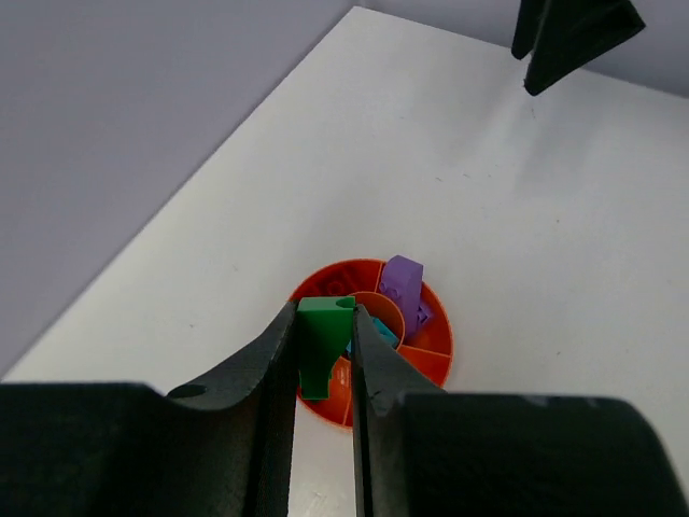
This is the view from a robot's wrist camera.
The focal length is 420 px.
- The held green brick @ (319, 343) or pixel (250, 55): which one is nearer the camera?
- The held green brick @ (319, 343).
